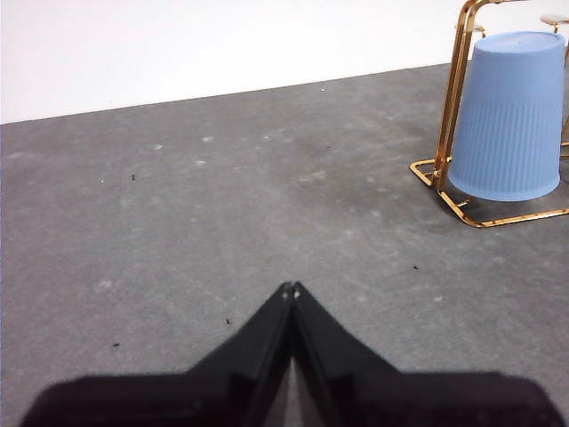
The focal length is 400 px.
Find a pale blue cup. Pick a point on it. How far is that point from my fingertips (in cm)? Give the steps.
Where the fingertips would meet: pixel (290, 295), depth: about 13.3 cm
Pale blue cup: pixel (507, 146), depth: about 29.5 cm
Ahead = object depth - fingertip depth = 29.5 - 13.3 = 16.2 cm
Right of the fingertips: about 15.7 cm
Down from the fingertips: about -7.6 cm
Distance = sqrt(ahead^2 + right^2 + down^2) = sqrt(16.2^2 + 15.7^2 + (-7.6)^2) = 23.8 cm
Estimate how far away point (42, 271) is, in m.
0.340
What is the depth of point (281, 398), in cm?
11.1
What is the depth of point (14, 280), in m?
0.332
